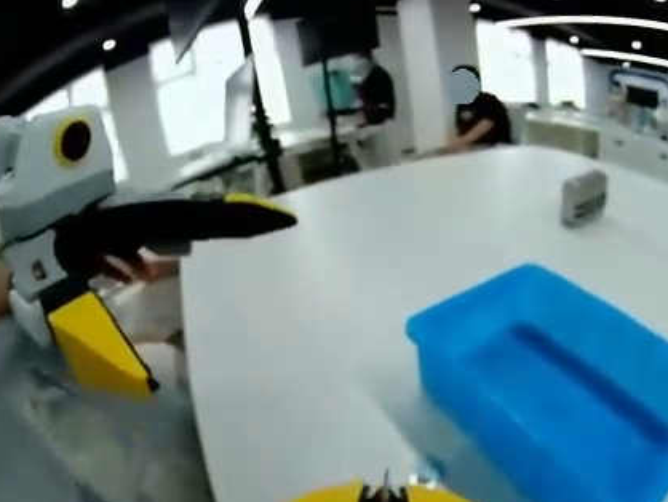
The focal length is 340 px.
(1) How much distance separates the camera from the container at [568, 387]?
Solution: Approx. 0.172 m.
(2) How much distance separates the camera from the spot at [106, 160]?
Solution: Approx. 0.168 m.
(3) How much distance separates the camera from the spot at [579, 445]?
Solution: Approx. 0.133 m.
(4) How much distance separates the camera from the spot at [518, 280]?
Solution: Approx. 0.220 m.
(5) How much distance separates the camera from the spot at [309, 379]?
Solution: Approx. 0.237 m.
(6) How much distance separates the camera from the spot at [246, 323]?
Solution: Approx. 0.320 m.
